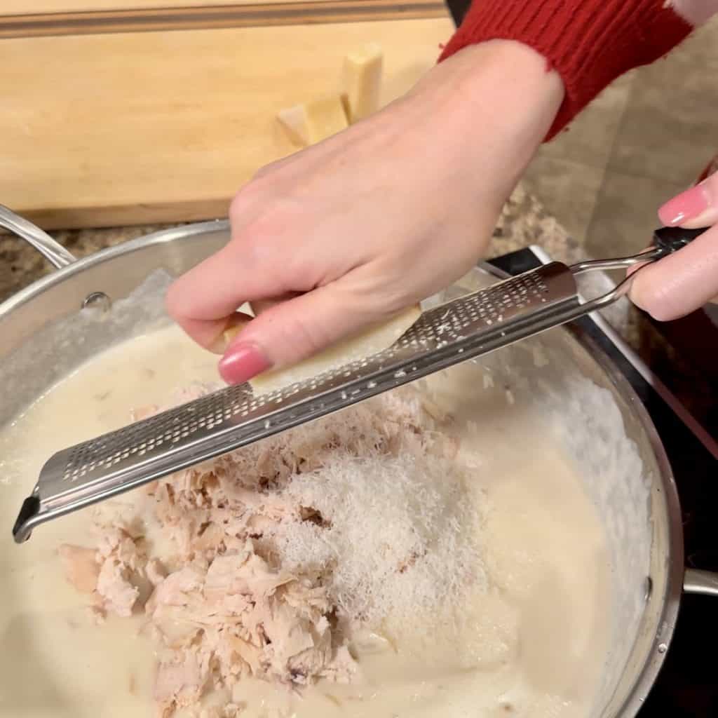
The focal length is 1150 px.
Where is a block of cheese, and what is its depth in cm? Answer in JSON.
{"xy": [336, 352], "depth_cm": 42.1}
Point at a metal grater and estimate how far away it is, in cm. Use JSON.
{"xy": [324, 389], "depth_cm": 43.7}
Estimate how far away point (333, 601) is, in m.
0.484
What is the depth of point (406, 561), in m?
0.490
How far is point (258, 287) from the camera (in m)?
0.397
